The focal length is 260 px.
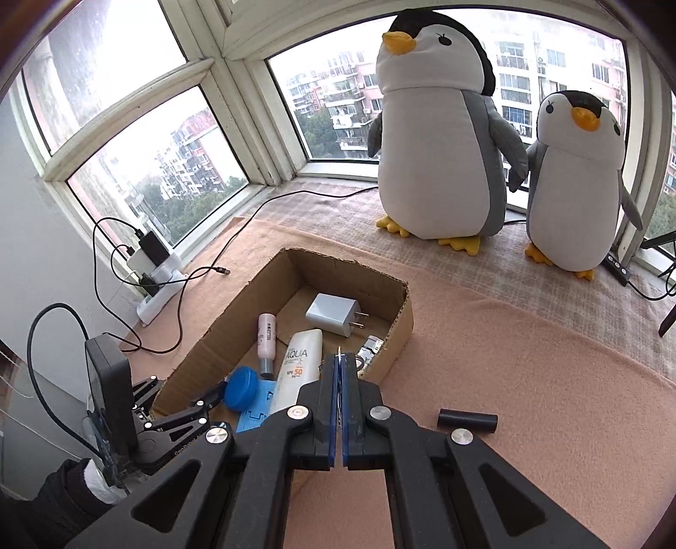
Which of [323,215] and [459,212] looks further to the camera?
[323,215]

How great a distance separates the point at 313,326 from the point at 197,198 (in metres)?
0.458

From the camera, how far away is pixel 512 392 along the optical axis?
184mm

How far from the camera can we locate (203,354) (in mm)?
255

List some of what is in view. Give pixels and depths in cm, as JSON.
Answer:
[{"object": "short black cylinder", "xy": [467, 420], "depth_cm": 17.4}, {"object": "open brown cardboard box", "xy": [347, 266], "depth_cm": 25.4}, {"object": "peach fleece blanket", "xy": [528, 346], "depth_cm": 20.3}]

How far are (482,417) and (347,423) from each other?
0.159 metres

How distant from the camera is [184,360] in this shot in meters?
0.238

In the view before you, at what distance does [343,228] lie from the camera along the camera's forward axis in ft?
1.323

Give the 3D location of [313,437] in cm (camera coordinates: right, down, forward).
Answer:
(-0.8, 4.5, 7.2)

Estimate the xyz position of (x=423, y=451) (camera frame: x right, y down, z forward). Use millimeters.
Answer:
(23, 44, 60)

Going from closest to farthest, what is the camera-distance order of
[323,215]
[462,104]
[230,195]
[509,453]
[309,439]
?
[309,439] → [509,453] → [462,104] → [323,215] → [230,195]

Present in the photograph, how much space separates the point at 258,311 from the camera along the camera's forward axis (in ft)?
0.977

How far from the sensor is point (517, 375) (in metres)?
0.191

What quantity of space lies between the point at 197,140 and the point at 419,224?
20.38 inches

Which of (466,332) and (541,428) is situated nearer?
(541,428)

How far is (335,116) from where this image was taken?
0.434m

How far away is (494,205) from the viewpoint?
0.253 m

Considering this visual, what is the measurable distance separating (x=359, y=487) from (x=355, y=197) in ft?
1.439
